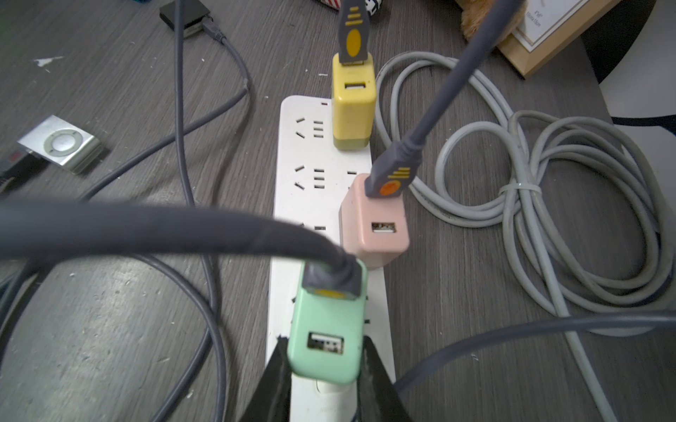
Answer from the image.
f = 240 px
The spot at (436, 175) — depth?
approximately 7.4 inches
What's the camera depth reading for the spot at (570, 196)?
approximately 9.5 inches
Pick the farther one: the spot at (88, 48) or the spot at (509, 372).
the spot at (88, 48)
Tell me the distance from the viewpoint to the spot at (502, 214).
approximately 7.9 inches
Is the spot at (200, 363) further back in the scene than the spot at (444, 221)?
no
